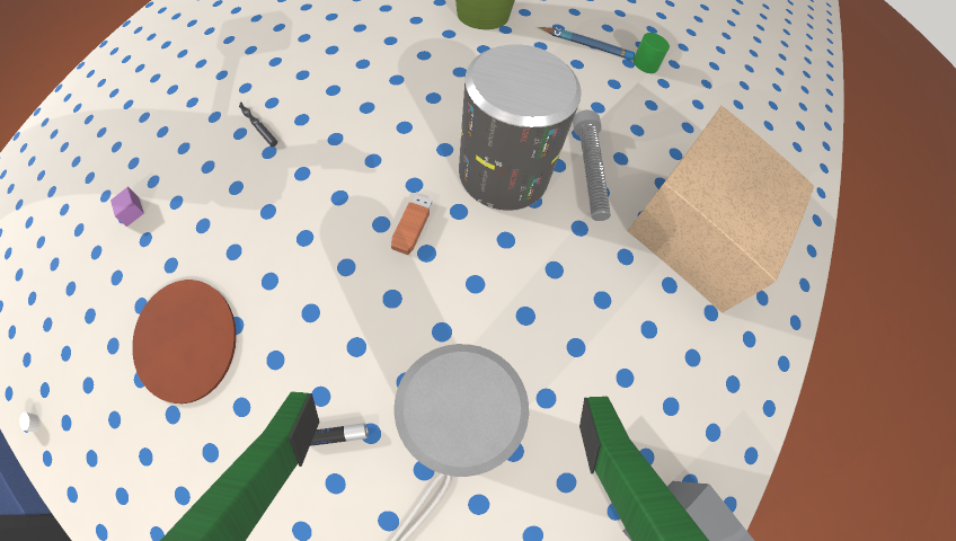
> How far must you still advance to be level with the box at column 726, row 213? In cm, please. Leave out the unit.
18.0
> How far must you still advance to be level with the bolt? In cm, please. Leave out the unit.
26.6
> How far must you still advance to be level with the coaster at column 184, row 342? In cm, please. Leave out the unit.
14.6
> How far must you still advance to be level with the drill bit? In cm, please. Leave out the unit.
28.5
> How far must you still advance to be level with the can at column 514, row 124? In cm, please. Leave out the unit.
17.2
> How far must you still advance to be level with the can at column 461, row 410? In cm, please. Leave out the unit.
3.6
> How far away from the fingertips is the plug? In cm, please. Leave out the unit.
22.7
